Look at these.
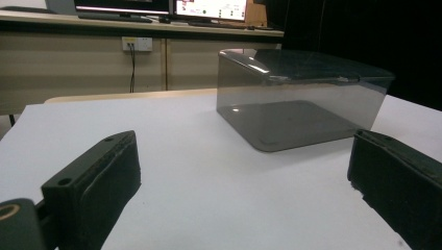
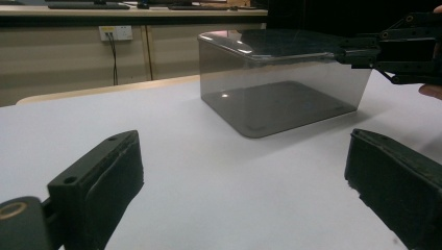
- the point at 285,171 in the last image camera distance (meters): 0.24
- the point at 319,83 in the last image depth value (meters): 0.29
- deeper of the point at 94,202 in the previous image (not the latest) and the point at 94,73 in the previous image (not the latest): point at 94,73 in the previous image (not the latest)
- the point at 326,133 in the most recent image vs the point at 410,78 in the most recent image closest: point at 410,78 in the most recent image
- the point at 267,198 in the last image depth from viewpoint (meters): 0.20
